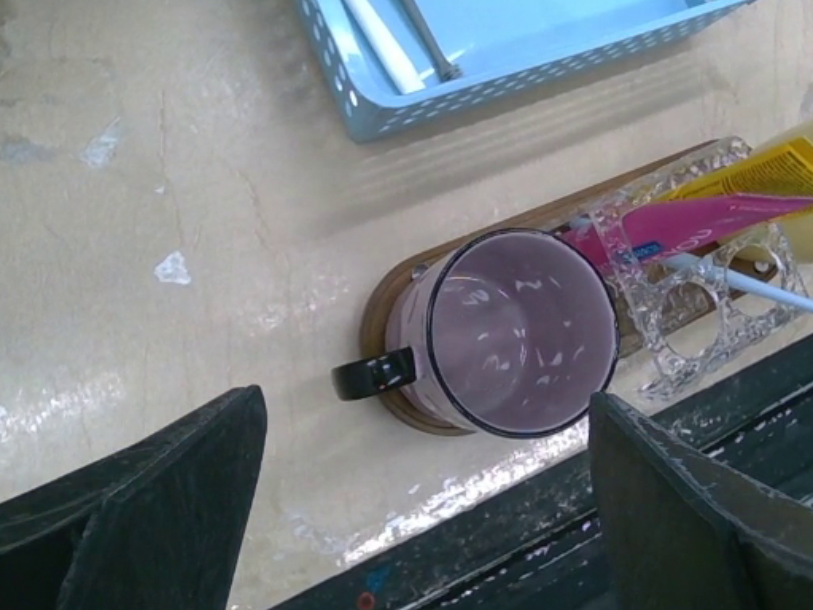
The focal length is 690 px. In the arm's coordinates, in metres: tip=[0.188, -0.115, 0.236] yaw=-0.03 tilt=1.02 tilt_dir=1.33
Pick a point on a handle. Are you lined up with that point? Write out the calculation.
Handle: pixel (377, 375)
Going straight down, the gripper lands at: (299, 395)
Error right in the image ≈ 0.019 m
Error up in the image ≈ 0.009 m
Image right, in the arm's axes = (cos(yaw), sin(yaw)) = (cos(-0.03), sin(-0.03)) = (1.000, -0.030)
Image up, in the arm's axes = (-sin(yaw), cos(yaw)) = (0.030, 1.000)
Move = error right × image right + error up × image up = 0.019 × (1.000, -0.030) + 0.009 × (0.030, 1.000) = (0.019, 0.008) m
Goal = tip + move = (0.188, -0.115) + (0.019, 0.008) = (0.207, -0.107) m
Distance to move = √(0.019² + 0.008²) = 0.021 m
Lined up (within 0.02 m)? 0.021 ≥ 0.02, so no
